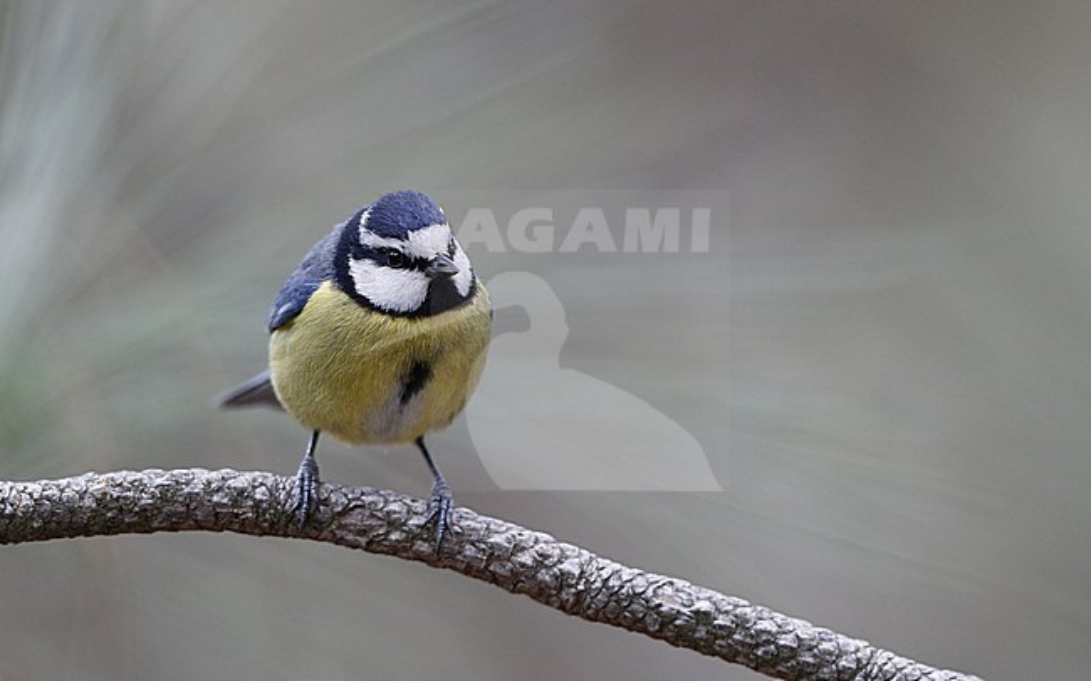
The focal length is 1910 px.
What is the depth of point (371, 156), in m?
0.44
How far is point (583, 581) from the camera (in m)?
0.37
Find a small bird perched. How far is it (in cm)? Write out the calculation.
Pixel: (378, 339)
Opposite edges: (301, 527), (418, 192)
Size in the image = √((418 - 301)² + (527 - 192)²) = 355 px
Physical size ≈ 8.4 cm
Depth = focal length × physical size / size in the image = 1910 × 8.4 / 355 = 45.2 cm
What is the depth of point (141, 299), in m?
0.40
